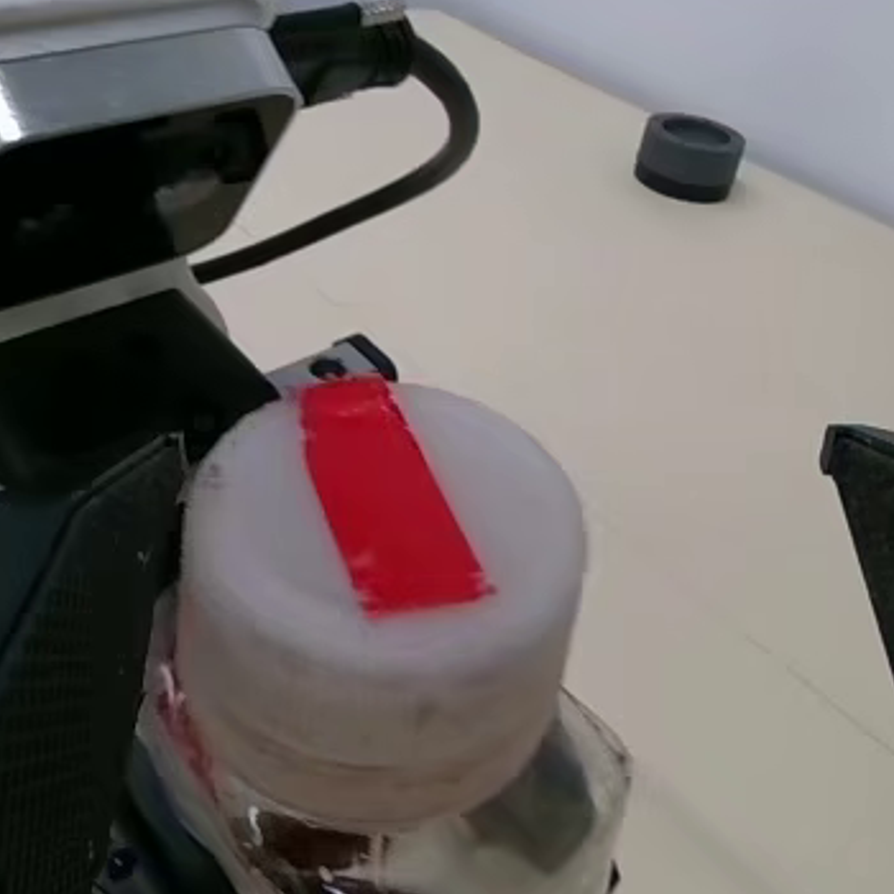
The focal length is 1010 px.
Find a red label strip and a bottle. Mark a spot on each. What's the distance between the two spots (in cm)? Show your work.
Red label strip: at (404, 547), depth ~ 9.6 cm
Bottle: at (363, 736), depth ~ 9.2 cm
Offset in the image plane ~ 1.7 cm
Depth offset = 9.6 - 9.2 = 0.4 cm
Straight-line distance = sqrt(offset in the image plane**2 + depth offset**2) = sqrt(1.7**2 + 0.4**2) = 1.7 cm
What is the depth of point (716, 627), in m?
0.34
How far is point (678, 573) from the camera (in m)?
0.36
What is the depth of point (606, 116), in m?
0.77
